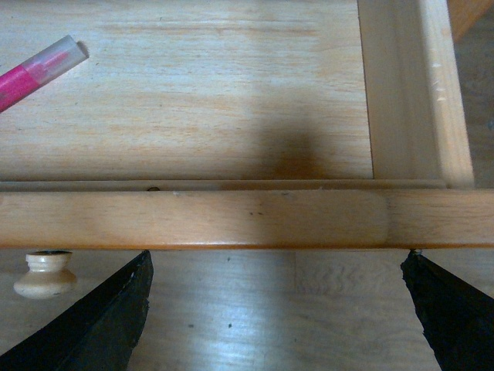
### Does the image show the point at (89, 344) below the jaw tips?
Yes.

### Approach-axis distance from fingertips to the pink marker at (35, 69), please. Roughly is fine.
The pink marker at (35, 69) is 14cm ahead.

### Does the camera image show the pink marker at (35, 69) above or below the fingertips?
In the camera image, the pink marker at (35, 69) is above the fingertips.

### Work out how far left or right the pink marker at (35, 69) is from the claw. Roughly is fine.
Just about 15cm to the left.

